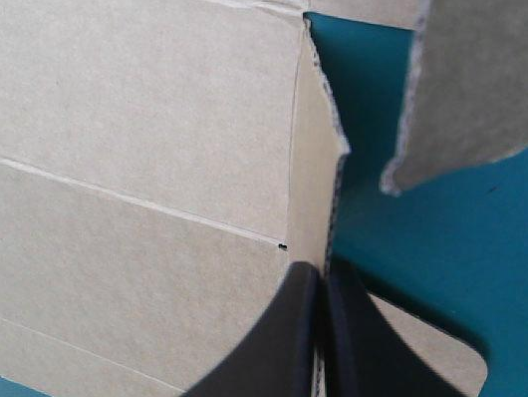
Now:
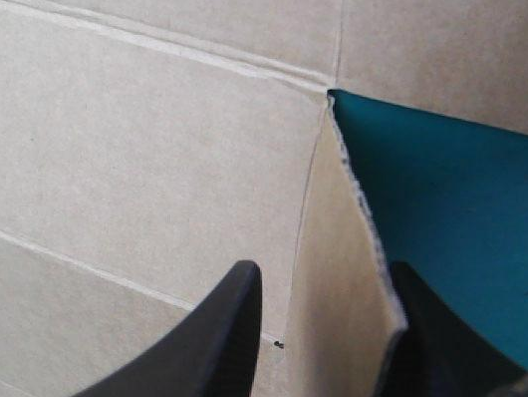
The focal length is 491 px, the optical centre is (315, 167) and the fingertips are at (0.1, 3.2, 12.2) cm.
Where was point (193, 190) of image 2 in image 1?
[198, 115]
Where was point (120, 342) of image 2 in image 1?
[144, 268]
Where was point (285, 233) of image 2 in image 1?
[279, 147]
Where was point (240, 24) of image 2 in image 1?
out of view
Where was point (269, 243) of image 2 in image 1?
[266, 157]
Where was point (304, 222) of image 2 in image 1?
[294, 135]
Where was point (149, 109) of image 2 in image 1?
[153, 45]
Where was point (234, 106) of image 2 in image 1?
[225, 36]
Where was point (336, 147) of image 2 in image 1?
[310, 55]
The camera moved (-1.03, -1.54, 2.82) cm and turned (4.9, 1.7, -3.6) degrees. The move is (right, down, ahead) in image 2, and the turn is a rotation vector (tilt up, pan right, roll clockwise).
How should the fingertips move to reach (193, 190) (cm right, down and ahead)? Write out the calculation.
Match in image 1: (198, 115)
Lens distortion: small
With the camera's turn undone = (198, 115) rotated by (-4.9, -1.7, 3.6) degrees = (185, 149)
Disparity in y = 149 − 190 = -41 px
Pixels from centre = 149 − 167 = -18 px
Depth = (focal length × move down − pixels from centre × move ahead) / disparity = (491 × (-1.54) − (-18) × 2.82) / (-41) = (-756.14 − (-50.76)) / (-41) = -705.38 / (-41) = 17.2 cm
Right of the camera = (x − centre x) × depth / focal length = (193 − 315) × 17.2 / 491 = -4.3 cm
Down from the camera = (y − centre y) × depth / focal length = (190 − 167) × 17.2 / 491 = 0.8 cm
Offset = (right, down, depth) − fingertips = (-4.3, 0.8, 17.2) − (0.1, 3.2, 12.2) = (-4.4, -2.4, 5.0) cm
Between the fingers? no
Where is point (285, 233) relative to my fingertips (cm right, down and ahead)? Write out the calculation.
Match in image 1: (279, 147)
Lens distortion: small
With the camera's turn undone = (279, 147) rotated by (-4.9, -1.7, 3.6) degrees = (264, 186)
Disparity in y = 186 − 233 = -47 px
Pixels from centre = 186 − 167 = 19 px
Depth = (focal length × move down − pixels from centre × move ahead) / disparity = (491 × (-1.54) − 19 × 2.82) / (-47) = (-756.14 − 53.58) / (-47) = -809.72 / (-47) = 17.2 cm
Right of the camera = (x − centre x) × depth / focal length = (285 − 315) × 17.2 / 491 = -1.1 cm
Down from the camera = (y − centre y) × depth / focal length = (233 − 167) × 17.2 / 491 = 2.3 cm
Offset = (right, down, depth) − fingertips = (-1.1, 2.3, 17.2) − (0.1, 3.2, 12.2) = (-1.2, -0.9, 5.0) cm
Between the fingers? no
